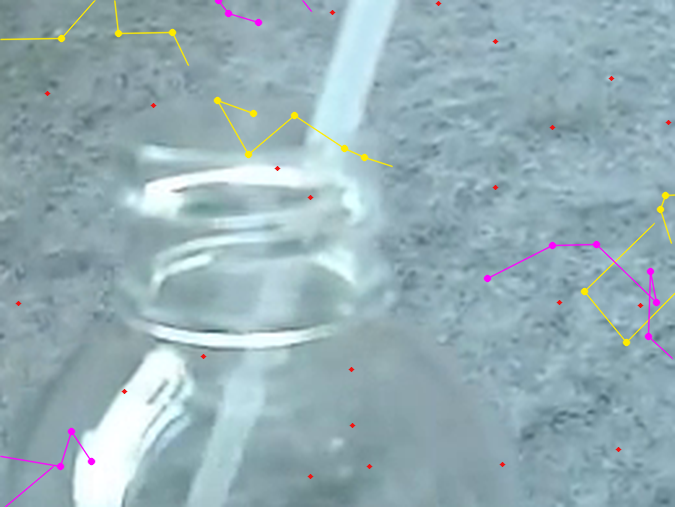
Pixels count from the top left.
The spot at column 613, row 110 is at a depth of 13 in.
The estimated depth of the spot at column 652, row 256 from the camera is 11 in.
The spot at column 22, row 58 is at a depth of 14 in.
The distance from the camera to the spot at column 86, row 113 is 13 in.
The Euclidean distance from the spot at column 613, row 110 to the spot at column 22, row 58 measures 7 in.
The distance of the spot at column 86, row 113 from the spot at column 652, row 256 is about 6 in.
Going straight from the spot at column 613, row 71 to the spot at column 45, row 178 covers 6 in.
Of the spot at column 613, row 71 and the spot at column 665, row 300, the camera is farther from the spot at column 613, row 71.
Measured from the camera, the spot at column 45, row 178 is 12 in away.
